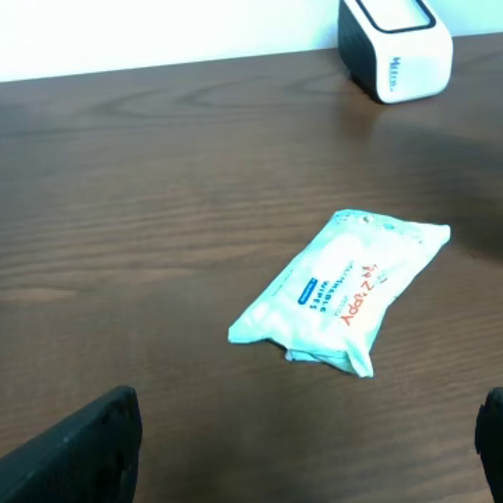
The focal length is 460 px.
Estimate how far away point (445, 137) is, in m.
0.423
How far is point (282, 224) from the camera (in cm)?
33.2
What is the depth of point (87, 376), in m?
0.242
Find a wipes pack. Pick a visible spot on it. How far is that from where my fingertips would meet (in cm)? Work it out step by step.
Where the fingertips would meet: pixel (301, 413), depth ≈ 9.5 cm
Wipes pack: pixel (317, 312), depth ≈ 24.5 cm
Forward = object depth - fingertip depth = 24.5 - 9.5 = 15.0 cm
Right of the fingertips ≈ 0.7 cm
Down from the fingertips ≈ -0.2 cm
Distance = √(forward² + right² + down²) = √(15.0² + 0.7² + (-0.2)²) = 15.0 cm
